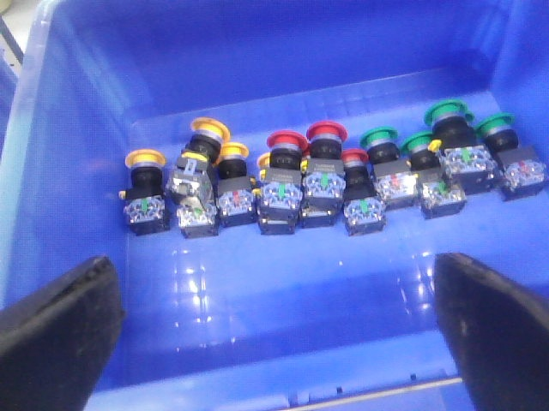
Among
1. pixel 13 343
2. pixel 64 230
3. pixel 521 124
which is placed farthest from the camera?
pixel 521 124

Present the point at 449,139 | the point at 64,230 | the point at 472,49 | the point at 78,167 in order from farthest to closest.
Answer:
the point at 472,49
the point at 449,139
the point at 78,167
the point at 64,230

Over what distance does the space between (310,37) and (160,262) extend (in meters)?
0.256

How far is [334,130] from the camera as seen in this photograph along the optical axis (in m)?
0.382

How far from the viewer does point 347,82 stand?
470 mm

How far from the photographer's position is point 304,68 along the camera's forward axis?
442mm

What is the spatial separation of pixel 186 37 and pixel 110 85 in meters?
0.091

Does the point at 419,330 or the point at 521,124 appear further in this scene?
the point at 521,124

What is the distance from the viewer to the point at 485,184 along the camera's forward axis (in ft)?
1.250

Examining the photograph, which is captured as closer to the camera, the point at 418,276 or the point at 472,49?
the point at 418,276

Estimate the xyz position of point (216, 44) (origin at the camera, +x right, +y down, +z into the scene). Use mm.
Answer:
(-55, -135, 399)

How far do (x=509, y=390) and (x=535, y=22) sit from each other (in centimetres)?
38.4

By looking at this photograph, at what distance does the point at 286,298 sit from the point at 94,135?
0.720 feet

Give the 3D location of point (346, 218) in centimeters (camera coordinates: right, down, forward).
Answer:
(6.4, 2.8, 37.7)

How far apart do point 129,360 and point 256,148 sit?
0.752 ft

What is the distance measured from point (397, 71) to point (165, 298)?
0.337 meters

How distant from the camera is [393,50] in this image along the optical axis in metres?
0.440

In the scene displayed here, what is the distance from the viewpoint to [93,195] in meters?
0.348

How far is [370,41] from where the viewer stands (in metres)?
0.426

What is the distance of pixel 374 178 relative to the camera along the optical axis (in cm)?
39.3

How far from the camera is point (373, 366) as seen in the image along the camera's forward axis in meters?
0.192

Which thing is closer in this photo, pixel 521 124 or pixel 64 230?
pixel 64 230

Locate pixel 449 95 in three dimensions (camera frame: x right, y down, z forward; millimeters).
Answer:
(187, -99, 458)
